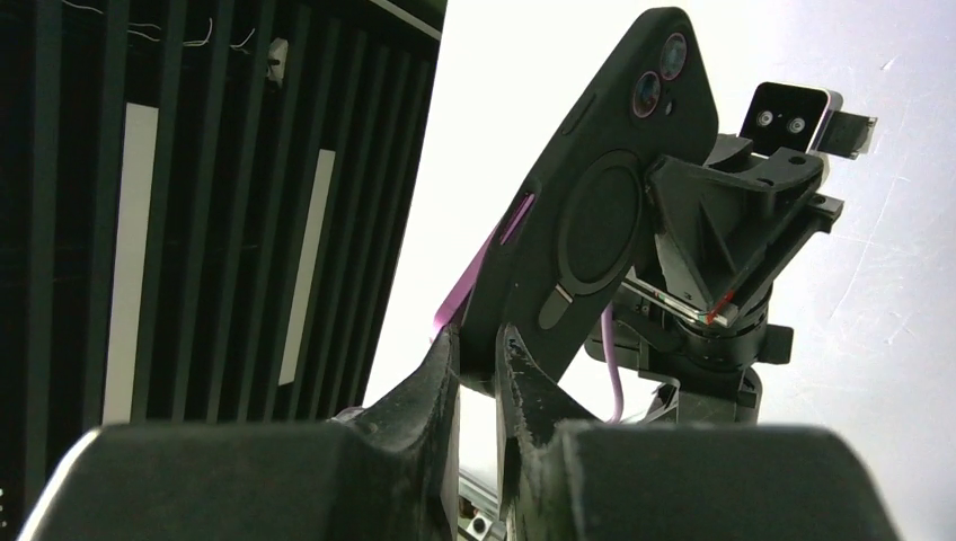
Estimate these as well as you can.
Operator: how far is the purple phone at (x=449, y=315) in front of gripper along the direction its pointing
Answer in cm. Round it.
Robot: 1
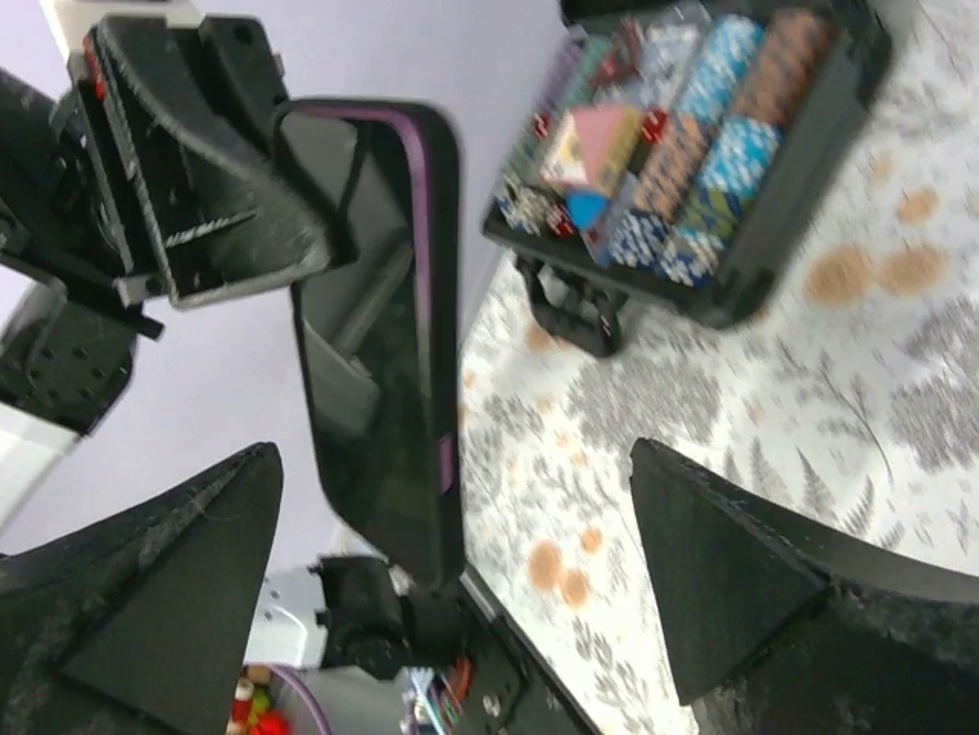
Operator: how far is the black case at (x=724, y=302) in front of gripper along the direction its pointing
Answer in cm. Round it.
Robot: 22
